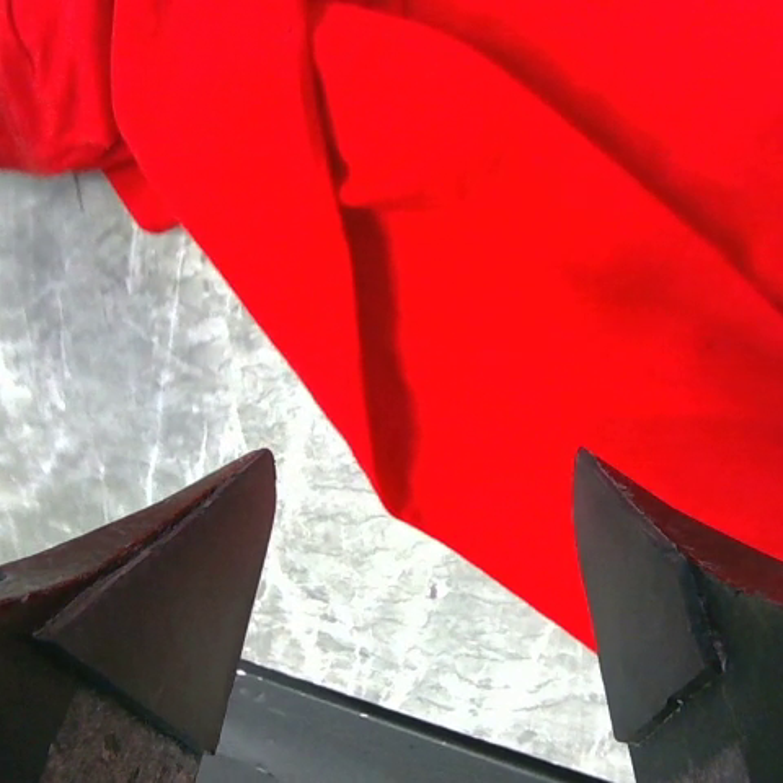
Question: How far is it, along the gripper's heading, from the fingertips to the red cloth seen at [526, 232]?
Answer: I'd say 78 mm.

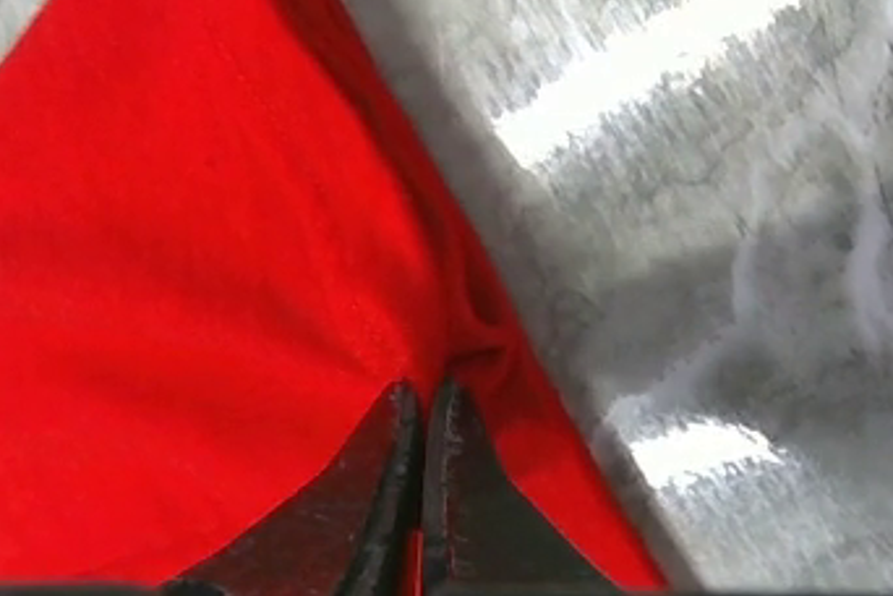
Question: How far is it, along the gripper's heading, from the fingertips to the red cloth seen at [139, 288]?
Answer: I'd say 41 mm.

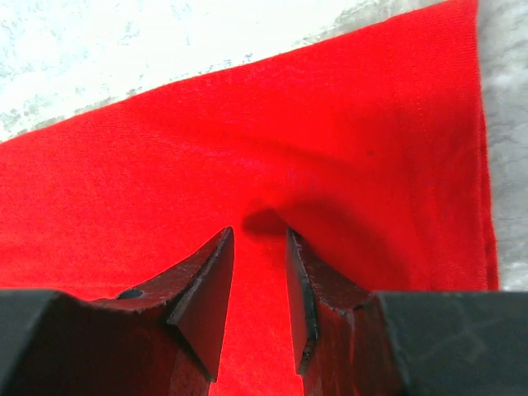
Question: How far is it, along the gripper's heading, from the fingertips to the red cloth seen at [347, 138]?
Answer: I'd say 12 mm.

